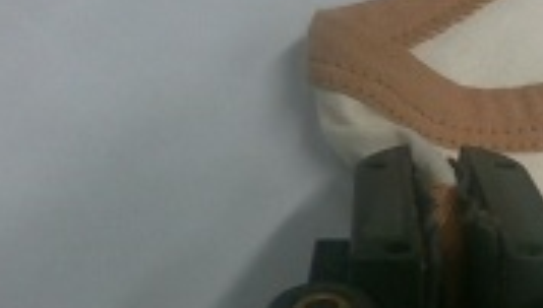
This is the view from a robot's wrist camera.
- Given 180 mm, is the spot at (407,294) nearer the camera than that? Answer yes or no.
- yes
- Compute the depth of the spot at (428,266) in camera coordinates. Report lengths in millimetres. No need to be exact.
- Along the camera's viewing axis, the spot at (428,266) is 80 mm out.
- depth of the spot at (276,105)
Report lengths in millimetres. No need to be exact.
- The spot at (276,105) appears at a camera distance of 118 mm.
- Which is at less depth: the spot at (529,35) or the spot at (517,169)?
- Between the spot at (529,35) and the spot at (517,169), the one that comes first in depth is the spot at (517,169).
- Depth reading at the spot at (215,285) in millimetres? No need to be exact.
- The scene depth at the spot at (215,285) is 106 mm.
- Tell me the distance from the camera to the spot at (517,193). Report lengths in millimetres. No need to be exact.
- The distance from the camera to the spot at (517,193) comes out to 83 mm.
